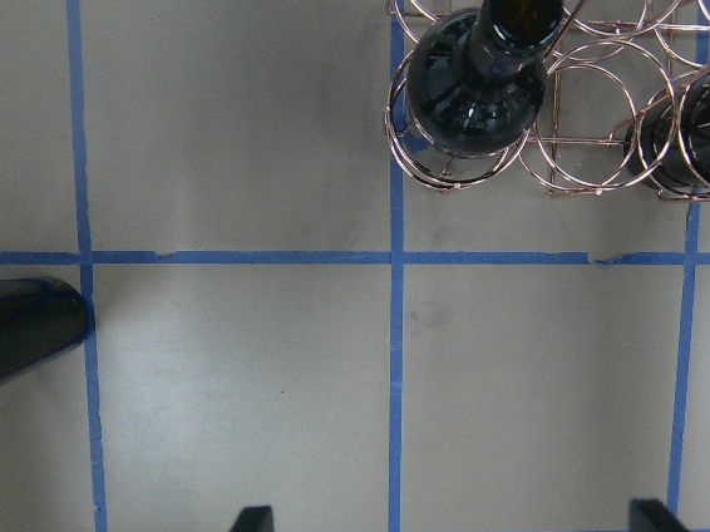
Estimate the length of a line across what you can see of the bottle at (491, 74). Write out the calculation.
Physical size ~ 6.6 cm
Edges: (413, 56), (543, 86)
Size in the image = sqrt((543 - 413)**2 + (86 - 56)**2) = 133 px
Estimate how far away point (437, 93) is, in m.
0.280
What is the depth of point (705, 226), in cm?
46.7
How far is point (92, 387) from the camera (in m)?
0.468
